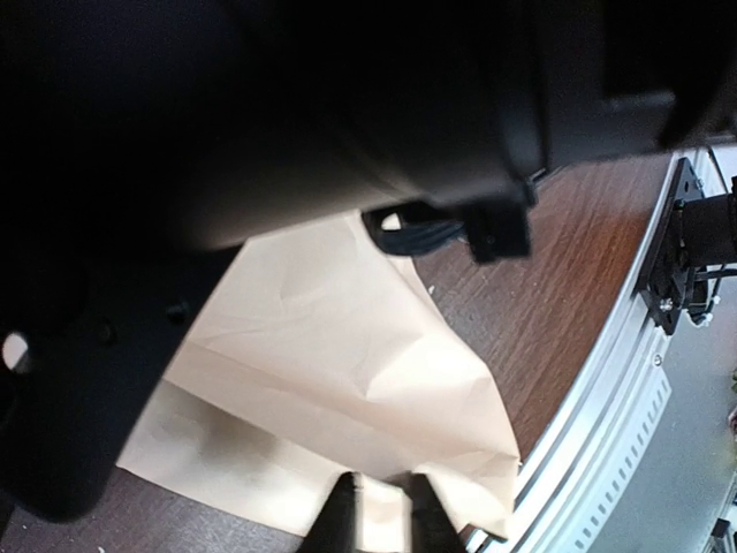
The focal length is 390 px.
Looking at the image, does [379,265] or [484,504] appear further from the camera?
[484,504]

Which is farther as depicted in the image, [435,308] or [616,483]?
[616,483]

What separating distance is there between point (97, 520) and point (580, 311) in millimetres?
296

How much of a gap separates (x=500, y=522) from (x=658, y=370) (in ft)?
0.64

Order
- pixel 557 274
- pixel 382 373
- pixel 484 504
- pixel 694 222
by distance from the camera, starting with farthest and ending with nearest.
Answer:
pixel 694 222
pixel 557 274
pixel 484 504
pixel 382 373

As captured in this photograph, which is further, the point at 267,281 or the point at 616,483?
the point at 616,483

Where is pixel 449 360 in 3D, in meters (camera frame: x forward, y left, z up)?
(0.186, -0.035, -0.035)

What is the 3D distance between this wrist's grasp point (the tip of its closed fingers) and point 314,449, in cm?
6.9

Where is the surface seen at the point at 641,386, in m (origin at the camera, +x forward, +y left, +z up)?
(0.258, -0.214, -0.079)

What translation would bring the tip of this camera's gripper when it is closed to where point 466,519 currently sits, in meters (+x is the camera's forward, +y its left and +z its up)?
(0.099, -0.050, -0.079)

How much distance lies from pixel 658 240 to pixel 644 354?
3.87 inches

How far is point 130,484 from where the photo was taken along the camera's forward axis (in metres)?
0.13

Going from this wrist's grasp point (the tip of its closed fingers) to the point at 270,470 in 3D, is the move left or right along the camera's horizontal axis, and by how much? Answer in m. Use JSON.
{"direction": "left", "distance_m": 0.047}

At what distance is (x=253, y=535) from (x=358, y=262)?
0.14 m

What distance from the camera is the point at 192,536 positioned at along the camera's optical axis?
0.14 m

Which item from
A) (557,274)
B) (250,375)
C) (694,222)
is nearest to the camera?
(250,375)

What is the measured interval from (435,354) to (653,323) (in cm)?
22.2

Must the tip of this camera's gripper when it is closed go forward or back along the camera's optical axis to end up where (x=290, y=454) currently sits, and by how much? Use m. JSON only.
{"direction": "forward", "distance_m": 0.058}

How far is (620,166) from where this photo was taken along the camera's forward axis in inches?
10.44

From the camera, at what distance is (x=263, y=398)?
14.8 centimetres

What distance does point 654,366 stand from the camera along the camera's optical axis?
0.27 m

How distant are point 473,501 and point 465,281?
0.408 feet

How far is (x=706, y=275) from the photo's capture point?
280 millimetres

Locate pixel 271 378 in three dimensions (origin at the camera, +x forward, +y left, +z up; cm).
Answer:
(15.1, 4.4, -3.7)

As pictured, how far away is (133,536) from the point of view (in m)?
0.13

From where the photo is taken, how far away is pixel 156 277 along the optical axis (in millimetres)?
50

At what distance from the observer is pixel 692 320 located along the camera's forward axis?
0.30 meters
